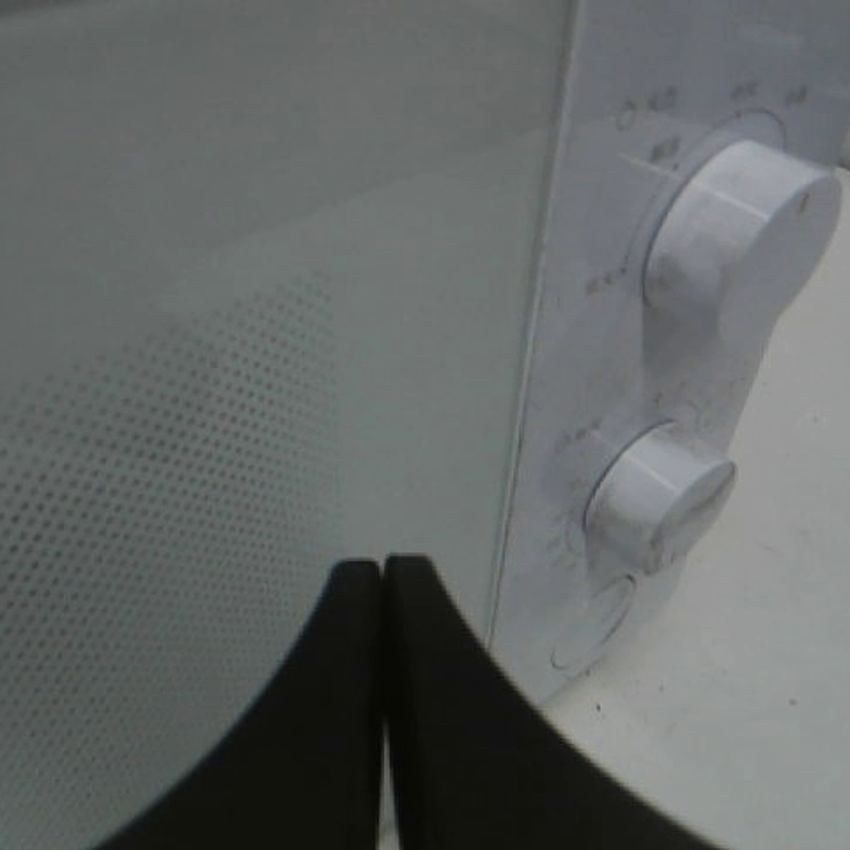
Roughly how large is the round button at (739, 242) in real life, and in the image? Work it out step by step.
Physical size: about 3.6 cm
Endpoints: (702, 327), (780, 152)
Size in the image = sqrt((780 - 702)^2 + (327 - 152)^2) = 192 px
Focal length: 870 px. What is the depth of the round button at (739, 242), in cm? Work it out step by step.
Depth = focal length * physical size / size in the image = 870 * 3.6 / 192 = 16.3 cm
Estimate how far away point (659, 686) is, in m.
0.308
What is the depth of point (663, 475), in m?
0.209
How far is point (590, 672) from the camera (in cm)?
30.9
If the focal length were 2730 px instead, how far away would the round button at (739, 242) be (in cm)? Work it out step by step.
Depth = focal length * physical size / size in the image = 2730 * 3.6 / 192 = 51.2 cm
